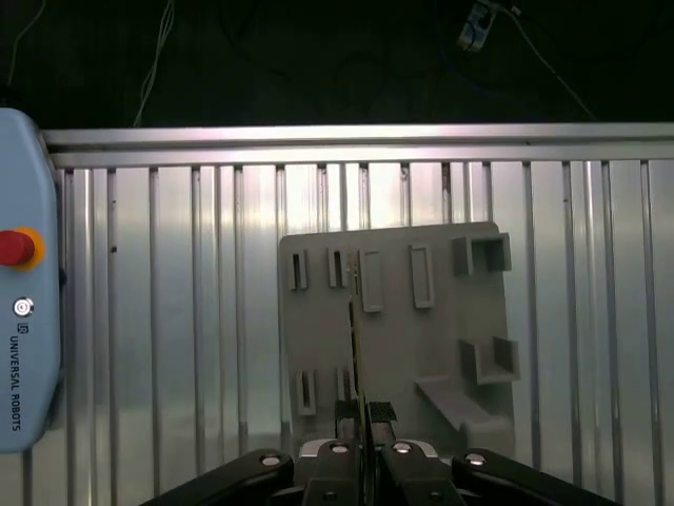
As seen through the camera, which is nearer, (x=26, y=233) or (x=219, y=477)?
(x=219, y=477)

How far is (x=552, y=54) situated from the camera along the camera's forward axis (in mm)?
1236

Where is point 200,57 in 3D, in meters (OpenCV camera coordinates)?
(-0.394, -0.590, 1.212)

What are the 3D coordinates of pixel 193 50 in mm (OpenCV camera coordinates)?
(-416, -613, 1214)

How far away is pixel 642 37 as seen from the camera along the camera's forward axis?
1249mm

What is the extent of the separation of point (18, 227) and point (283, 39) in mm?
1065

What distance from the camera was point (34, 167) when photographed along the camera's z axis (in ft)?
1.171

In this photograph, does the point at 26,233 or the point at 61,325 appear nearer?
the point at 26,233

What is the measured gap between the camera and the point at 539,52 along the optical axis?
1.235 meters

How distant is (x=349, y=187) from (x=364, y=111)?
0.891 metres

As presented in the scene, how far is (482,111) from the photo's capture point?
122.1 centimetres

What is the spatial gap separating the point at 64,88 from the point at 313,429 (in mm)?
1307

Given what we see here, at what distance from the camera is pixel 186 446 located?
1.265 feet

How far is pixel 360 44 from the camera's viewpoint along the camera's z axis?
3.987ft

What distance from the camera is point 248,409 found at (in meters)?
0.388

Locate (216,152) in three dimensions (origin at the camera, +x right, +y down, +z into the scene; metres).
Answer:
(-0.112, -0.101, 0.394)

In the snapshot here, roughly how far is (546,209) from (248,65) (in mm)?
1062

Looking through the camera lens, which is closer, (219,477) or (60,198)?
(219,477)

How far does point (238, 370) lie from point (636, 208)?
416 millimetres

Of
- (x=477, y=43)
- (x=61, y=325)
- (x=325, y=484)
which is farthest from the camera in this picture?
(x=477, y=43)

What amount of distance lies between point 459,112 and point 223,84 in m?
0.693

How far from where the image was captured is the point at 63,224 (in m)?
0.387

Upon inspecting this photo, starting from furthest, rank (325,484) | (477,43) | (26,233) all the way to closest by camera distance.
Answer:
(477,43) → (26,233) → (325,484)
